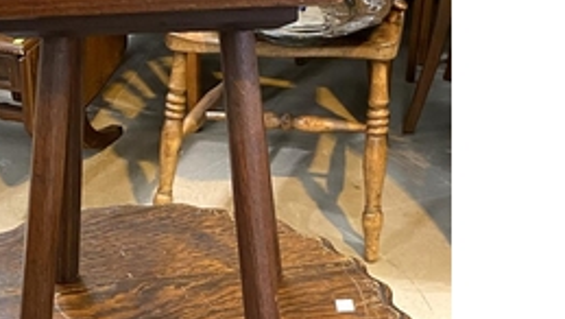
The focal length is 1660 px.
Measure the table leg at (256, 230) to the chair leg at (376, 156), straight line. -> 1.61 metres
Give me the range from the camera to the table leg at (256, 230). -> 1.45 metres
